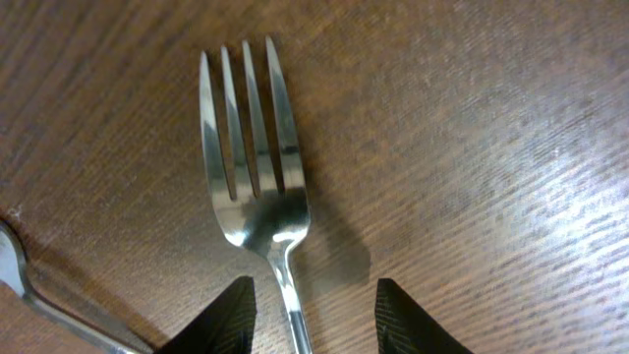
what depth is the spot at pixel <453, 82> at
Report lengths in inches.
Roughly 3.1 in
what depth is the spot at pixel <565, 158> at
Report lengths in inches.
Roughly 3.3 in
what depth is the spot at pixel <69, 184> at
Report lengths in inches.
Roughly 4.1 in
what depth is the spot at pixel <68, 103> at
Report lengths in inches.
Roughly 3.7 in
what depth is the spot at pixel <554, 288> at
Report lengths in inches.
Roughly 3.8 in
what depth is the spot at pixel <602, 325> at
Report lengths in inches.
Roughly 4.0 in
